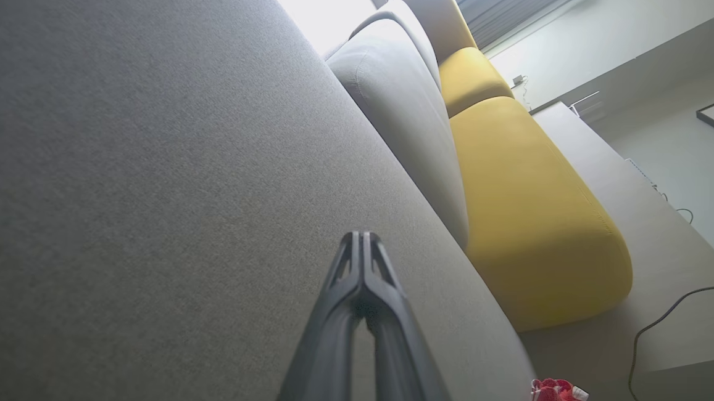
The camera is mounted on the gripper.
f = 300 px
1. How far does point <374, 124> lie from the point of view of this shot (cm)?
About 63.0 cm.
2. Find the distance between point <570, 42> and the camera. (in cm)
About 215.1 cm.
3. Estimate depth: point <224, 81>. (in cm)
About 22.1 cm.
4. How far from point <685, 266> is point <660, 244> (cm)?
About 9.5 cm.
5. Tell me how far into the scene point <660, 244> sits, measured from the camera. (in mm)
About 839 mm.
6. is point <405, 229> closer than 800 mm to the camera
Yes.
